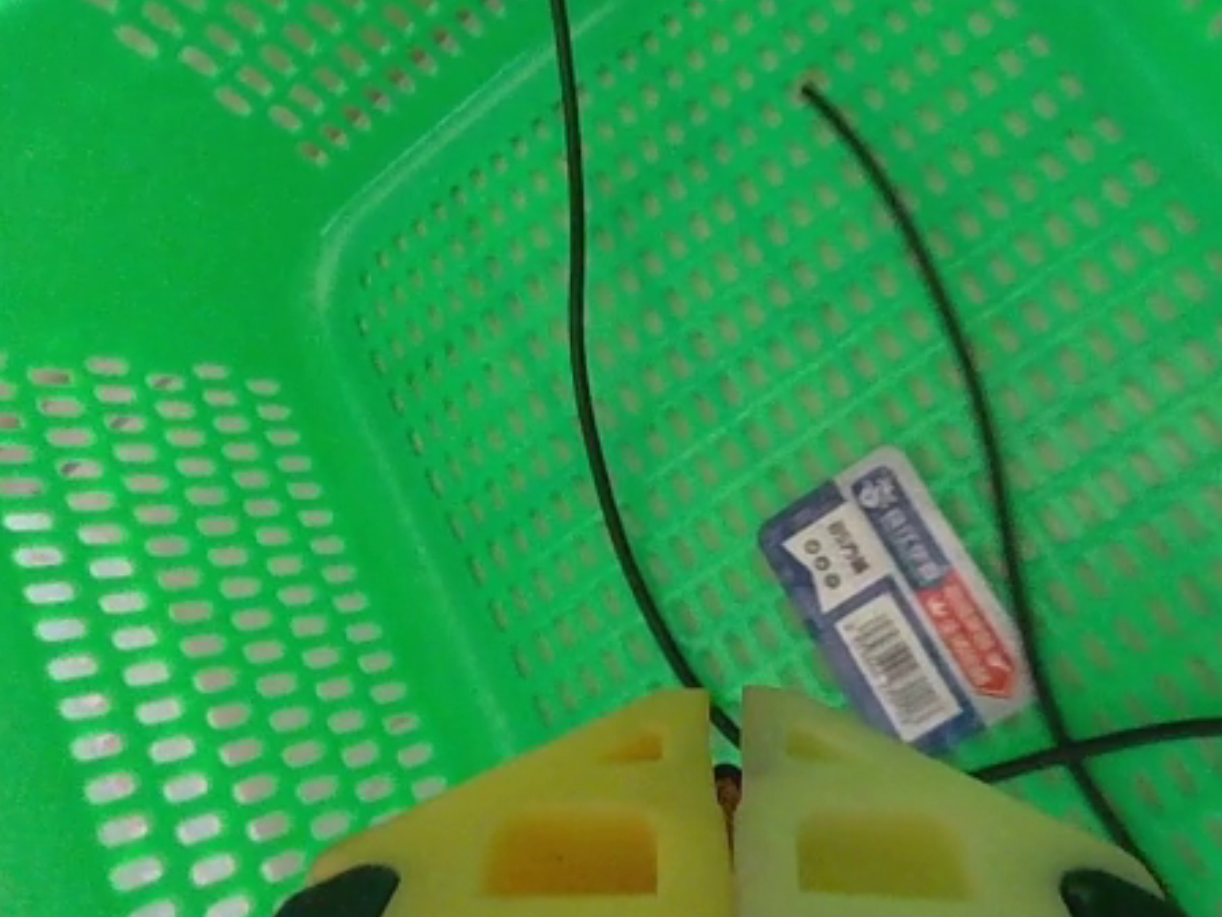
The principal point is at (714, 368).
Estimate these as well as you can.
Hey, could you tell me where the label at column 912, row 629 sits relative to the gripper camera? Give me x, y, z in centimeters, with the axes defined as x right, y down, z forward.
(3.8, 5.0, 20.4)
